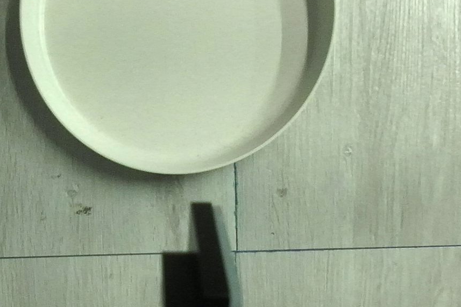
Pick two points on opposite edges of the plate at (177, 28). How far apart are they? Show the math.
Actual size ≈ 24.1 cm
Edge pixels: (25, 56), (325, 56)
Size in the image = 325 − 25 = 300 px
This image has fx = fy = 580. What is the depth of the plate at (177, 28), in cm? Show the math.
Distance = focal length × actual size / size in the image = 580 × 24.1 / 300 = 46.6 cm
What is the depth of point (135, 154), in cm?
48.4
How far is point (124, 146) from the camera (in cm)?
48.6
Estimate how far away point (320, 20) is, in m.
0.463
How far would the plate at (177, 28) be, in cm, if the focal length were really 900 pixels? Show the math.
Distance = focal length × actual size / size in the image = 900 × 24.1 / 300 = 72.3 cm
